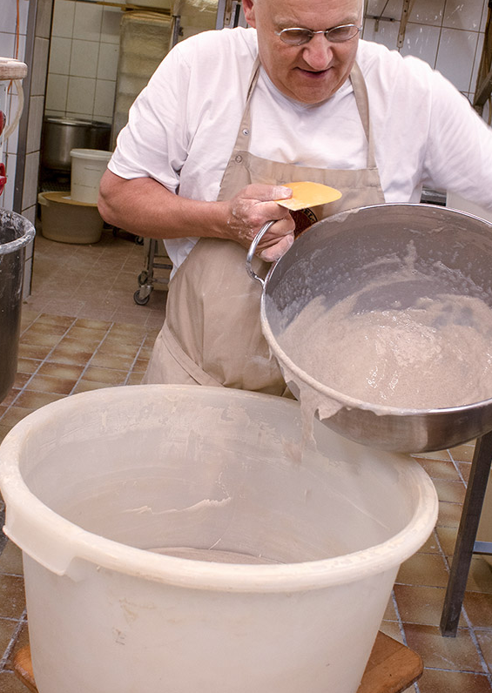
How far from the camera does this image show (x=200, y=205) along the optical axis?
129cm

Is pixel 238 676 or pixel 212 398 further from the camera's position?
pixel 212 398

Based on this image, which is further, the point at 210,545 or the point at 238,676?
the point at 210,545

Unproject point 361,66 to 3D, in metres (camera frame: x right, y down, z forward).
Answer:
(0.20, -0.48, 1.36)

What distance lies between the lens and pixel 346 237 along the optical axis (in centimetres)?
125

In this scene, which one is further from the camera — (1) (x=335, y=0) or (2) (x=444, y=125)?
(2) (x=444, y=125)

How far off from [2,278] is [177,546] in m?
0.93

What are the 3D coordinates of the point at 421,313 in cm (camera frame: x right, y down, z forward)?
(28, -5, 131)

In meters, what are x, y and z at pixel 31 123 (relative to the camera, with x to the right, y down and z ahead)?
(-1.09, -1.14, 4.19)

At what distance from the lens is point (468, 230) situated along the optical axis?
119 centimetres

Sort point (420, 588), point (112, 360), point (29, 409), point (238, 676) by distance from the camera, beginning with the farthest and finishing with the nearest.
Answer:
point (112, 360) > point (29, 409) > point (420, 588) > point (238, 676)

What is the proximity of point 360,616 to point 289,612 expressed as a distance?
0.42ft

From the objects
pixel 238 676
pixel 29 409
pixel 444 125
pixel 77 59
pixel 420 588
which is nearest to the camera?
pixel 238 676

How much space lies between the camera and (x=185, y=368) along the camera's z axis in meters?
1.46

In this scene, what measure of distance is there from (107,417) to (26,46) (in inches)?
131

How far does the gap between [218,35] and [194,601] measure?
37.5 inches

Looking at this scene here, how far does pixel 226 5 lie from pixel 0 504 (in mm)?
2626

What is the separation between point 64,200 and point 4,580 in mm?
3598

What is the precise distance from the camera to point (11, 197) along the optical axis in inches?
159

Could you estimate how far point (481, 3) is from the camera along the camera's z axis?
13.1ft

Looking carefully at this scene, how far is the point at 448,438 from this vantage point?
102cm

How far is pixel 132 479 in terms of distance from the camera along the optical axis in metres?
1.33

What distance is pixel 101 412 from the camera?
1.23 m
